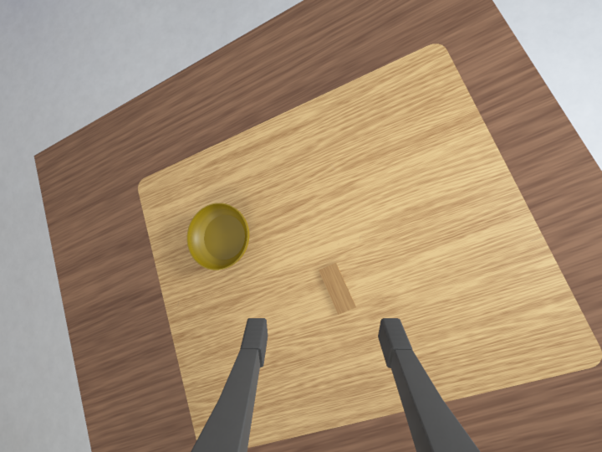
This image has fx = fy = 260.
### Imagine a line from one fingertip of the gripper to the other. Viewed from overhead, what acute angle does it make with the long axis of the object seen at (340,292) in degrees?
approx. 66 degrees

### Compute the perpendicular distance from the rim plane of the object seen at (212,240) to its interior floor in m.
approx. 0.020m

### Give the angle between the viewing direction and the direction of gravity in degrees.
approx. 14 degrees

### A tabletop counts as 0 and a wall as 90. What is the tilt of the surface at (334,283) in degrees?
approx. 0 degrees

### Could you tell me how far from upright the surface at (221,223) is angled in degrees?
approx. 90 degrees

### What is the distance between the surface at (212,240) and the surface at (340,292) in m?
approx. 0.195m

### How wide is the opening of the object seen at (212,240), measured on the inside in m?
approx. 0.089m

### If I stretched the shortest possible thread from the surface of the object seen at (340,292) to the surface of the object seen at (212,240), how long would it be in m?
approx. 0.100m

